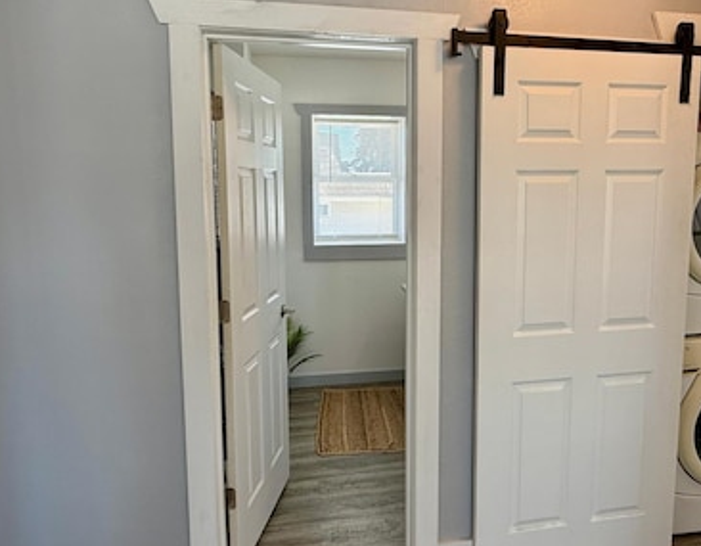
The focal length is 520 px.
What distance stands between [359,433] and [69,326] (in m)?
1.92

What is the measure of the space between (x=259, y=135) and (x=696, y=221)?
1.82 m

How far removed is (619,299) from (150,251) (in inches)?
63.8

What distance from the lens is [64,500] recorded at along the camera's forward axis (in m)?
1.75

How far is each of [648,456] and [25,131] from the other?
2.40m

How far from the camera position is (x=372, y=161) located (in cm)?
378

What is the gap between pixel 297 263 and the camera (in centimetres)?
381

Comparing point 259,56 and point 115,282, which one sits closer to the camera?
point 115,282

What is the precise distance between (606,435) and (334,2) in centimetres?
180

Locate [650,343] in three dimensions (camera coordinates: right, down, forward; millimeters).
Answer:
(1107, 255, 1861)

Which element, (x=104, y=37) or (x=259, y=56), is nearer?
(x=104, y=37)

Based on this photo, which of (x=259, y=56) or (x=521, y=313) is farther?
(x=259, y=56)

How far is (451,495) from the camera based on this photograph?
6.33ft

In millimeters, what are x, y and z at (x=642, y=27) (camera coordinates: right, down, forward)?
(1036, -870, 1724)

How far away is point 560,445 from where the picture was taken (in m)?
1.90

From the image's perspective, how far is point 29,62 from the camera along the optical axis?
152 cm

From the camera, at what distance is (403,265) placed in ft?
12.7

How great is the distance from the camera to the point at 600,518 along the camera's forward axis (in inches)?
77.5

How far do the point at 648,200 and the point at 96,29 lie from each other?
1.89m

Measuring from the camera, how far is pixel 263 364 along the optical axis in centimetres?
226

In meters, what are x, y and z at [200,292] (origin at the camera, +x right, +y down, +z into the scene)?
(-0.47, 0.05, 1.68)
